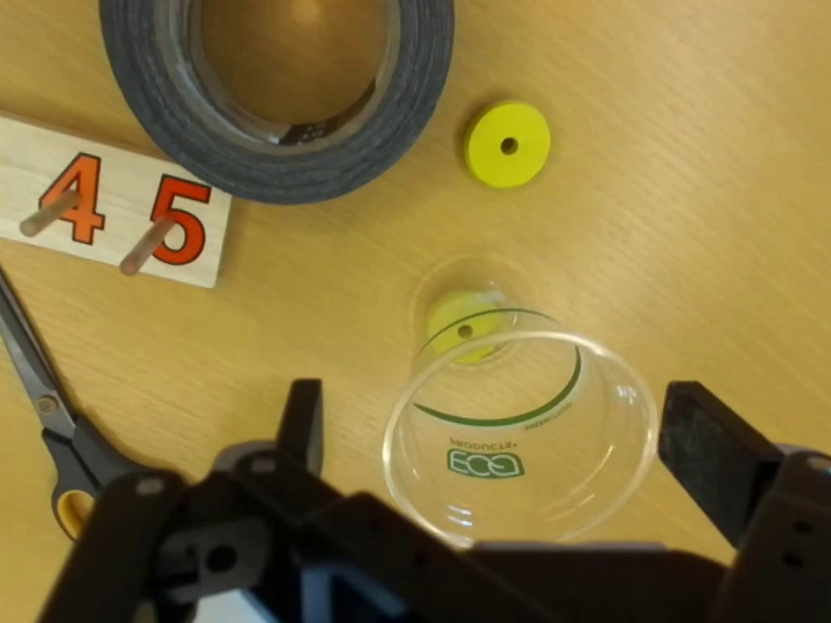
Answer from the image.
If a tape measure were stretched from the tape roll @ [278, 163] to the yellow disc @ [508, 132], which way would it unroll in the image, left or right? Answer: Right
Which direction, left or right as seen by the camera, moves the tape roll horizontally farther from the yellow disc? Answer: Left
